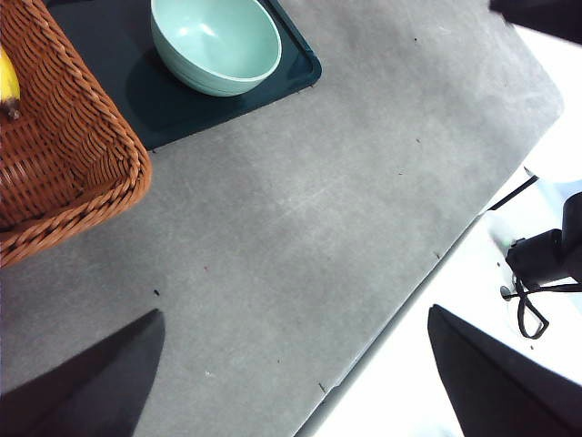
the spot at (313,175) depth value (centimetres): 43.9
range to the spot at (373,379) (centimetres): 38.0
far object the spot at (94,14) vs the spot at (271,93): spot at (271,93)
